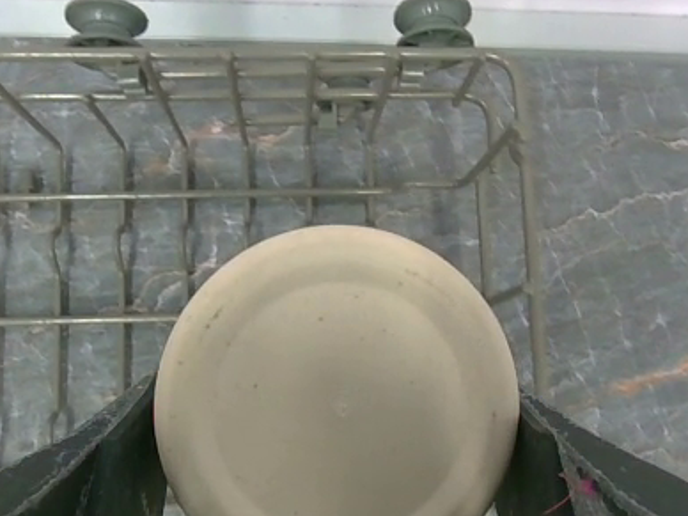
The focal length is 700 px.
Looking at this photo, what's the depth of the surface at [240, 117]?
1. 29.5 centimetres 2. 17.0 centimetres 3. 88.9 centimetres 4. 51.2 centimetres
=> 1. 29.5 centimetres
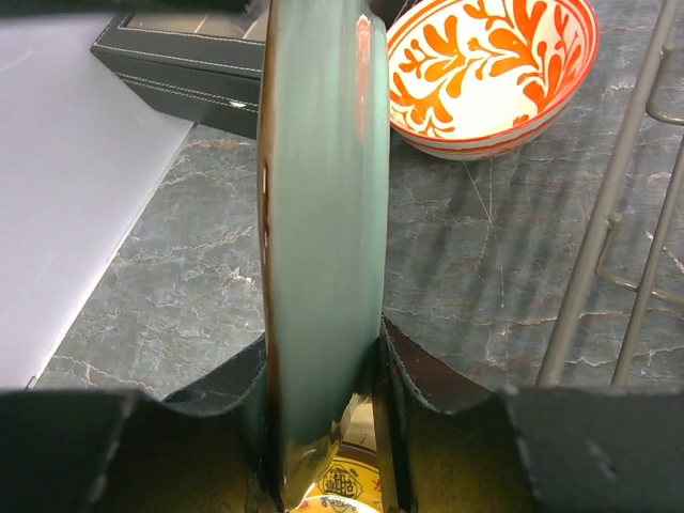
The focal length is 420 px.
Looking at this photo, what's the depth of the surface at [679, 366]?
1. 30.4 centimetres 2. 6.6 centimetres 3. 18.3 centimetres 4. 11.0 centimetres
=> 3. 18.3 centimetres
